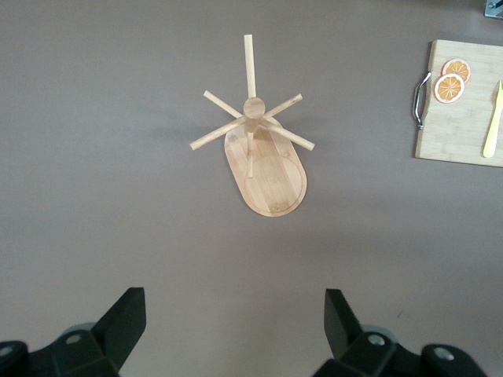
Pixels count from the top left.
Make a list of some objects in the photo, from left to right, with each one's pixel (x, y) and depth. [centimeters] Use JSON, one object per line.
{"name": "wooden mug tree", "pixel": [269, 173], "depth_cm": 62.7}
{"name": "wooden cutting board", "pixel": [278, 184], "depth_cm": 63.0}
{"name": "metal bracket", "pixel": [427, 75], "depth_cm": 61.6}
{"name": "orange slice", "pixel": [448, 88], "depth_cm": 61.0}
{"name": "wooden cutting board", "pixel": [457, 131], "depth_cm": 62.5}
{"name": "orange slice", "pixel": [460, 67], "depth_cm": 60.8}

